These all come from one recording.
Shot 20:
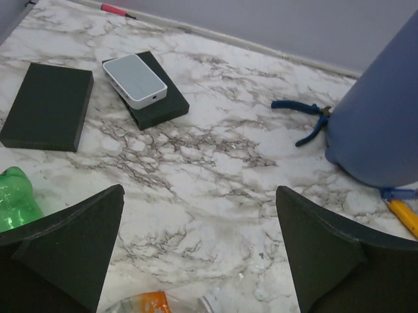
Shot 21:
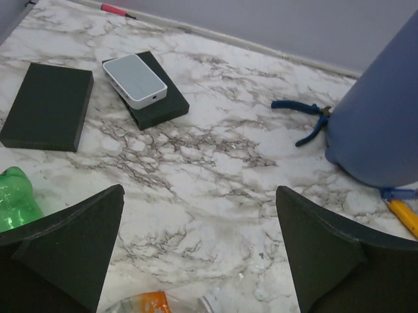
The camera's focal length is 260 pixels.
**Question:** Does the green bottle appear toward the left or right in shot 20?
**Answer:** left

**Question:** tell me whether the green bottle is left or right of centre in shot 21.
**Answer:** left

